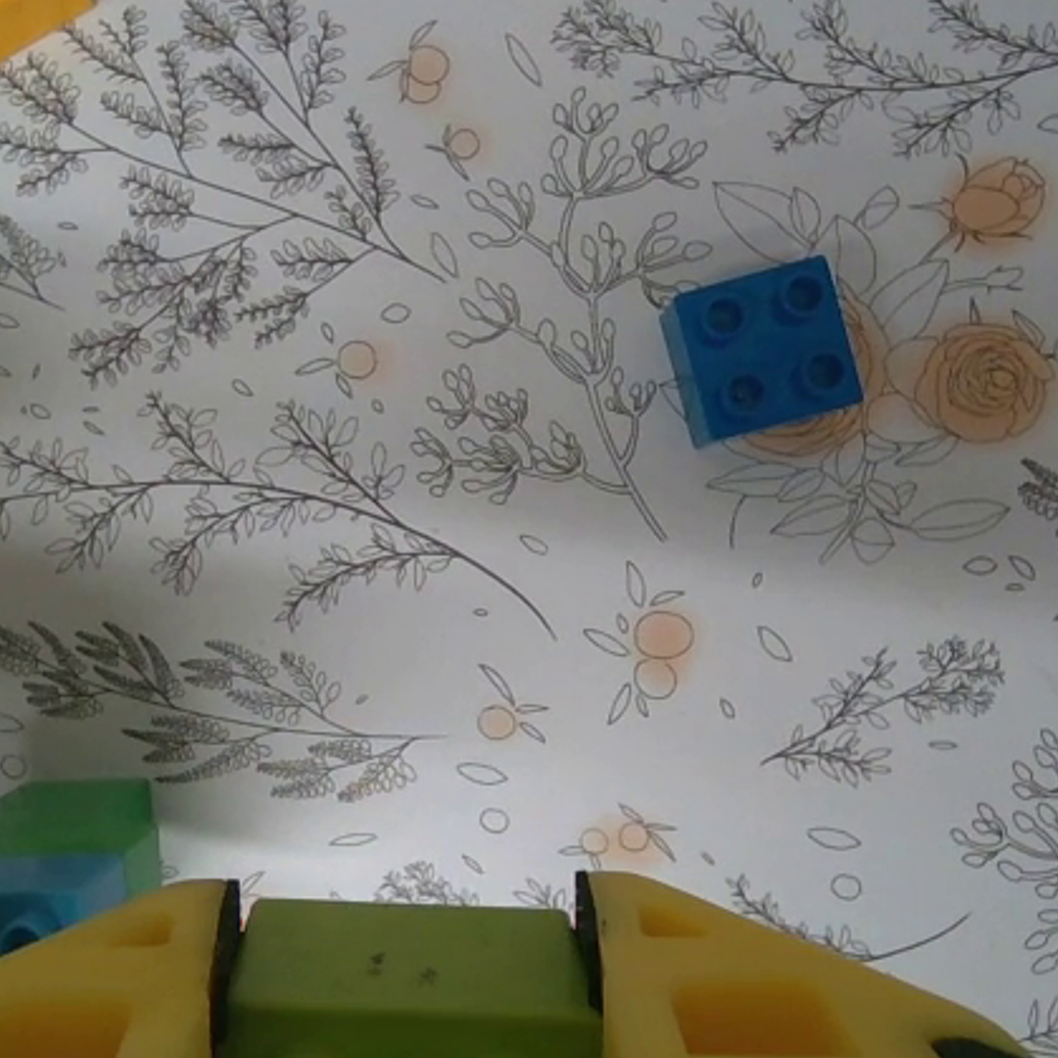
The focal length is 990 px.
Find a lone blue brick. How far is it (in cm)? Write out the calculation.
Position in the image: (763, 349)
Edge pixels: (676, 374), (847, 328)
Apparent size = √((847 - 676)² + (374 - 328)²) = 177 px
True size ≈ 3.4 cm
Distance from the camera = focal length · true size / apparent size = 990 · 3.4 / 177 = 19.0 cm
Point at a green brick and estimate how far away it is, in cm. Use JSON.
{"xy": [407, 1036], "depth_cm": 7.7}
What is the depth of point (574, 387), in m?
0.224
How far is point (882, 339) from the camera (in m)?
0.216
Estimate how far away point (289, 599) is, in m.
0.232
